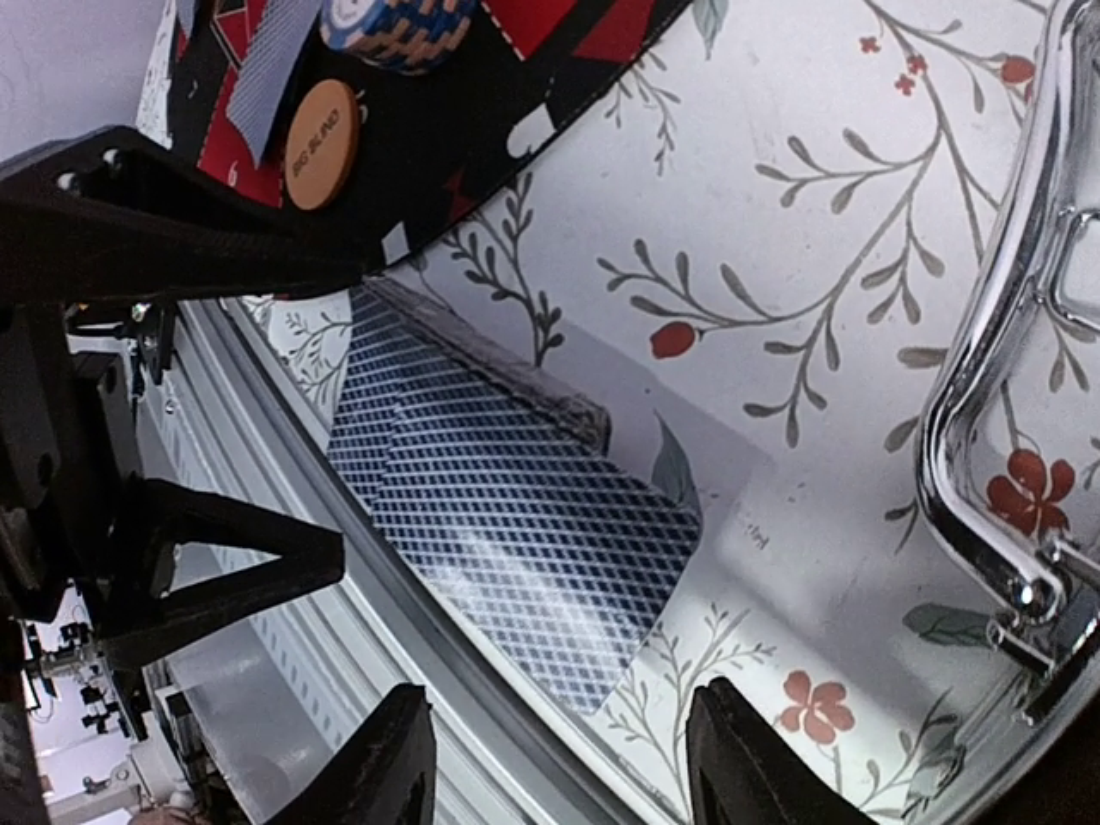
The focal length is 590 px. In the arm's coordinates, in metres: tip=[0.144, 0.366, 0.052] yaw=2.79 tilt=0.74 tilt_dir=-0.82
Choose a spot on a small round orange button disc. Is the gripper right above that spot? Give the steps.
Small round orange button disc: pixel (322, 141)
Spot straight below the gripper: (631, 654)
Error right in the picture: about -0.128 m
Error up in the picture: about 0.135 m
Picture right, in the arm's axes = (cos(yaw), sin(yaw)) = (cos(2.79), sin(2.79)) = (-0.939, 0.344)
Picture up, in the arm's axes = (-sin(yaw), cos(yaw)) = (-0.344, -0.939)
Move = error right * picture right + error up * picture up = -0.128 * (-0.939, 0.344) + 0.135 * (-0.344, -0.939) = (0.074, -0.171) m
Goal = tip + move = (0.144, 0.366) + (0.074, -0.171) = (0.218, 0.195) m
Length of the move = sqrt(0.074^2 + (-0.171)^2) = 0.186 m
Lined up (within 0.02 m)? 0.186 >= 0.02, so no
